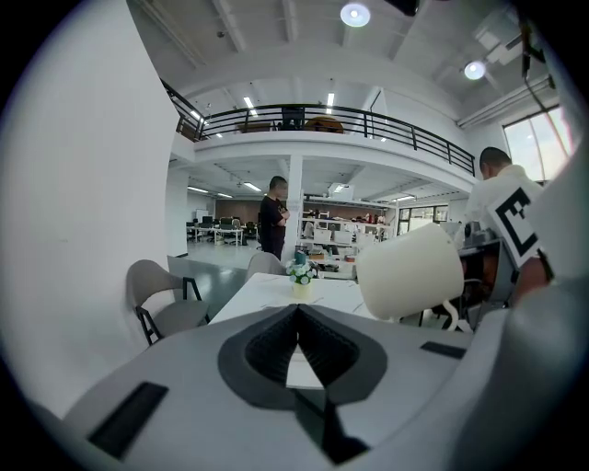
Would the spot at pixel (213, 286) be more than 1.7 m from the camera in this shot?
yes

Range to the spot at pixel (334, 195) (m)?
~2.67 m

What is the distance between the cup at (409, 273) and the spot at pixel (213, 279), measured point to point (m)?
~3.04 m

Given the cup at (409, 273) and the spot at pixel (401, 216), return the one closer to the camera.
the cup at (409, 273)

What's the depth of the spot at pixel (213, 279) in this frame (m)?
~2.47 m

